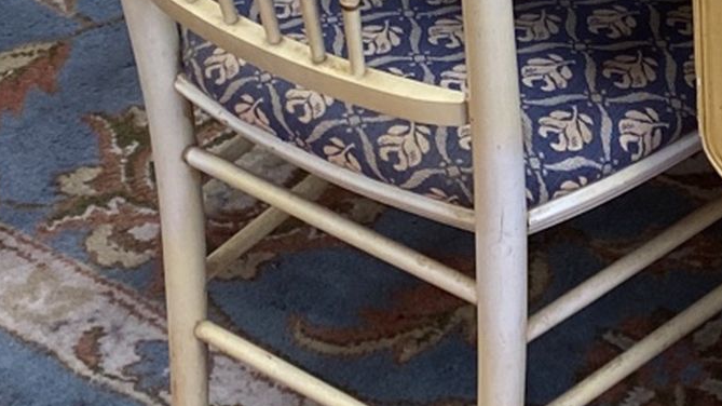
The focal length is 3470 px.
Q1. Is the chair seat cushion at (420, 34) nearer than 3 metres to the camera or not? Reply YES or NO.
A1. YES

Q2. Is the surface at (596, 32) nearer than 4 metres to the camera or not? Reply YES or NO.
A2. YES

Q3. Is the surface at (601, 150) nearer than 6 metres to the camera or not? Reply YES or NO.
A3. YES

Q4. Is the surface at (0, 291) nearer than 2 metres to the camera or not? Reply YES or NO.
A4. NO

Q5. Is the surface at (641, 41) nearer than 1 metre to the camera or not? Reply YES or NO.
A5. NO

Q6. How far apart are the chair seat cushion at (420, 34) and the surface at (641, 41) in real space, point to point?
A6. Approx. 16.3 centimetres

